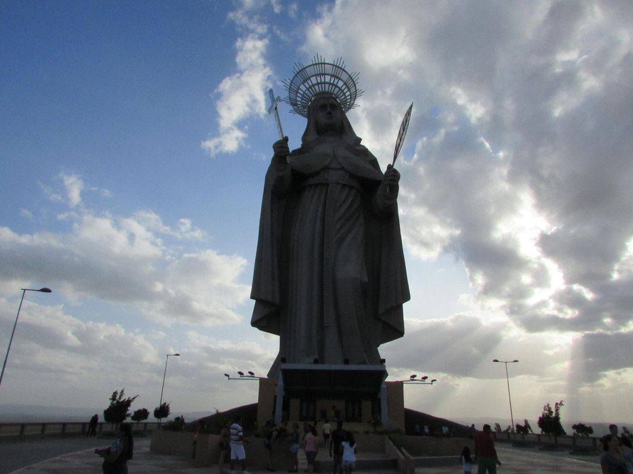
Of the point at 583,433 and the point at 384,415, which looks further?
the point at 583,433

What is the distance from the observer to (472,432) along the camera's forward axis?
43.0 ft

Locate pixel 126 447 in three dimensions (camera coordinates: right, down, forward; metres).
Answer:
(-1.70, 1.88, 4.39)

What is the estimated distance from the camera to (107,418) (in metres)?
21.9

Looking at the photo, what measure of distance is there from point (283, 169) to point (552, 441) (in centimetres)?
1524

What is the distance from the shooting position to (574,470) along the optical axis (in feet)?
32.8

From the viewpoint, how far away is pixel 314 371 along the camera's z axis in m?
12.7

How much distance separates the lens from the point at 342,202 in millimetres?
15395

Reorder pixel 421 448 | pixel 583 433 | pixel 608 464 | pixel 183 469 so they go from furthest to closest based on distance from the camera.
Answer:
pixel 583 433 > pixel 421 448 > pixel 183 469 > pixel 608 464

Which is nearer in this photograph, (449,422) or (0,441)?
(0,441)

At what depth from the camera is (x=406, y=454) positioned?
8849 millimetres

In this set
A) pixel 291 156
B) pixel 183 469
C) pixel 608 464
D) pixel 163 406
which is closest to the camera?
pixel 608 464

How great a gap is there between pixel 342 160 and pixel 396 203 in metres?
2.20

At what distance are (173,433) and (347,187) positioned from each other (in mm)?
8688

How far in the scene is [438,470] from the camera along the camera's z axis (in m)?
9.29

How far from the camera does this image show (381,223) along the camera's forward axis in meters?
16.2

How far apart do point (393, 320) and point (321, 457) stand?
6.42 metres

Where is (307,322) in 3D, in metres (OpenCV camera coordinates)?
(-0.26, 2.44, 13.98)

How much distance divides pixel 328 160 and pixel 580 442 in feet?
45.1

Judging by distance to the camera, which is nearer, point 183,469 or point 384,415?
point 183,469

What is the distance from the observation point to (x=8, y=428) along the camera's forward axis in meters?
13.3

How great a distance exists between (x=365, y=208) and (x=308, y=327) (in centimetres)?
469

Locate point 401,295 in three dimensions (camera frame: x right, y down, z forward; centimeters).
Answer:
(259, 179, 1504)
